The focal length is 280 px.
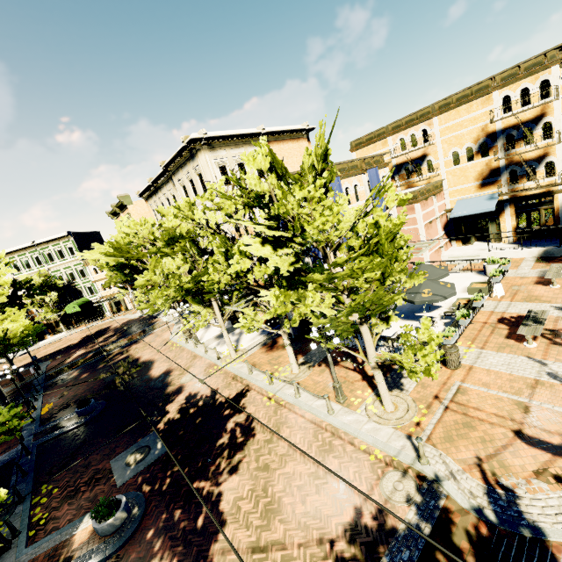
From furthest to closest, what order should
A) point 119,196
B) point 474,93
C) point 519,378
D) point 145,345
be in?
point 119,196
point 145,345
point 474,93
point 519,378

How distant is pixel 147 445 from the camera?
12.9 meters

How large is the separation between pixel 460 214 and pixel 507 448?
19.1 m

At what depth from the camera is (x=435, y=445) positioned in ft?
28.7

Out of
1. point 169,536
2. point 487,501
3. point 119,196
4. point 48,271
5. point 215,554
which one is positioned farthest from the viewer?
point 48,271

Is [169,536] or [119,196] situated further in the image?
[119,196]

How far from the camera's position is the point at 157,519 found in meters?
9.28

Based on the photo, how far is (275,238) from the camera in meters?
9.07

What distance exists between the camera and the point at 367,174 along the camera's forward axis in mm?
19219

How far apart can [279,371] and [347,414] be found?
5.19m

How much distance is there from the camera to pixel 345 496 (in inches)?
323

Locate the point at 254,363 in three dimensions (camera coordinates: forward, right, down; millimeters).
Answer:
(16984, -1619, 5016)

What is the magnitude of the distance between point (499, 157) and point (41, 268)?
2286 inches

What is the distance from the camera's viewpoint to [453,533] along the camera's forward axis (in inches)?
262

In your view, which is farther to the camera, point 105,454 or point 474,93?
point 474,93

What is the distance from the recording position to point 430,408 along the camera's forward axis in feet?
33.1

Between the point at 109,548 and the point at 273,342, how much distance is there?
12.0 m

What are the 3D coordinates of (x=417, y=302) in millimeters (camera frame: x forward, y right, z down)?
(14016, 6811, 1073)

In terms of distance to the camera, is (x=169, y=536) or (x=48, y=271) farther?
(x=48, y=271)

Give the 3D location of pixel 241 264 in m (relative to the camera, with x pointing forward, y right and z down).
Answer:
(8.55, -1.22, -0.49)

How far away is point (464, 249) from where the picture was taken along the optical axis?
2380cm

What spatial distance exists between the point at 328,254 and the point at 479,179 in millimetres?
21438

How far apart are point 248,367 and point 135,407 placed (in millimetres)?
7195
